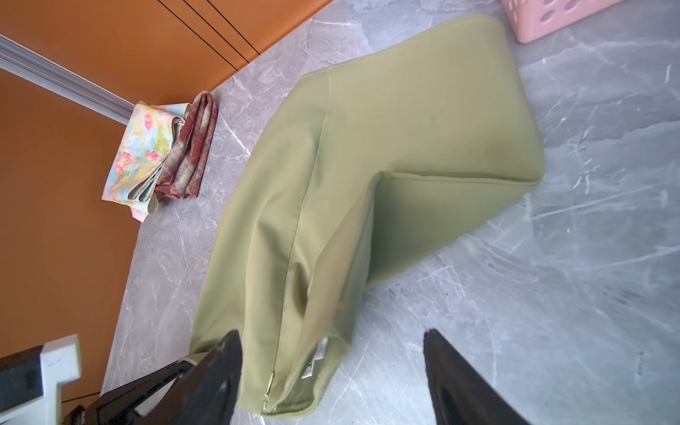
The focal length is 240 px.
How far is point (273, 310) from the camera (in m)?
0.255
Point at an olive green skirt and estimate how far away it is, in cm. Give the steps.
Position in the image: (397, 149)
Edges: (193, 358), (506, 43)
Size in pixels = √((506 - 193)² + (358 - 43)²) = 444 px
True size ≈ 44.6 cm
Distance from the camera = focal length × true size / size in pixels = 240 × 44.6 / 444 = 24.1 cm
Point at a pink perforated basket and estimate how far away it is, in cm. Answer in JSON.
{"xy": [537, 16], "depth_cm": 18.9}
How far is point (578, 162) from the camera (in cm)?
17.4
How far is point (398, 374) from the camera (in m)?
0.202
